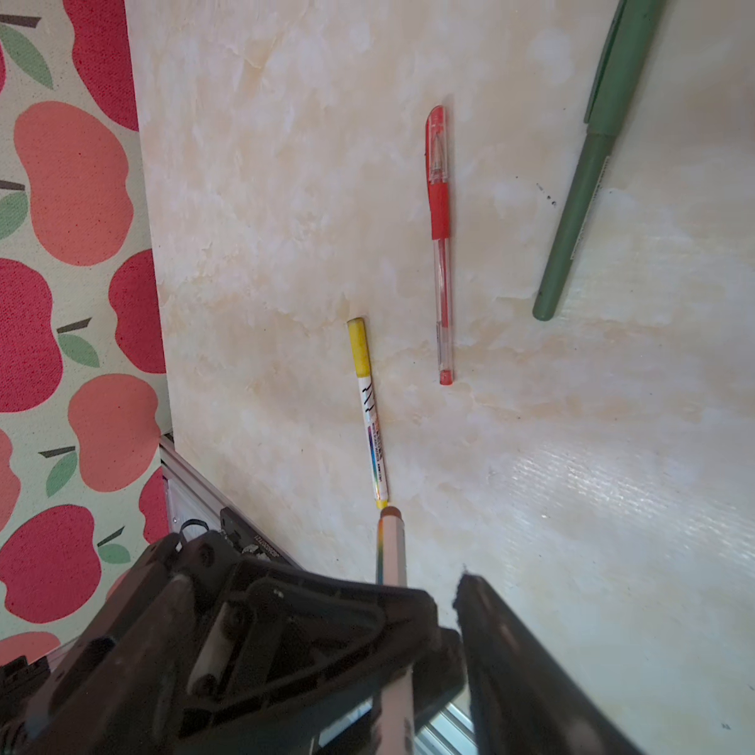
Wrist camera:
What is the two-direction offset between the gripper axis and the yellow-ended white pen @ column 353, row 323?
Right 2.2 centimeters; down 2.7 centimeters.
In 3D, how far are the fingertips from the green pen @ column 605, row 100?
21.5 centimeters.
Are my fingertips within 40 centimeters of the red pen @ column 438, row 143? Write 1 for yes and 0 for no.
1
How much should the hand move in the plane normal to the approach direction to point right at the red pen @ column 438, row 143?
Right 6.5 centimeters; up 8.6 centimeters.
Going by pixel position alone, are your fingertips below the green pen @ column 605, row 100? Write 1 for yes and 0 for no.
1.
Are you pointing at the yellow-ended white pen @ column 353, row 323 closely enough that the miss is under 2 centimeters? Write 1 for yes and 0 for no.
0
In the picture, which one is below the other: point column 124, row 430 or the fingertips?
The fingertips.
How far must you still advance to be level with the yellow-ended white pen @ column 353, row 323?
23.2 centimeters.
